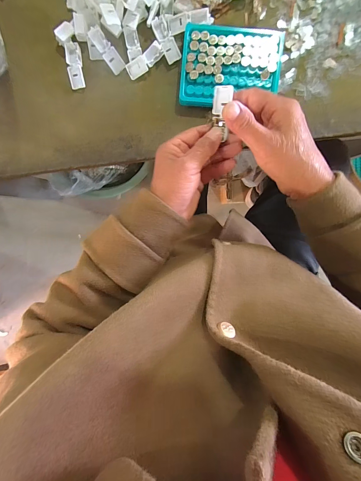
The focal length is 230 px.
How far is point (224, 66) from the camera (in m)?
0.305
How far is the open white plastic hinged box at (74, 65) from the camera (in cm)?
32.3
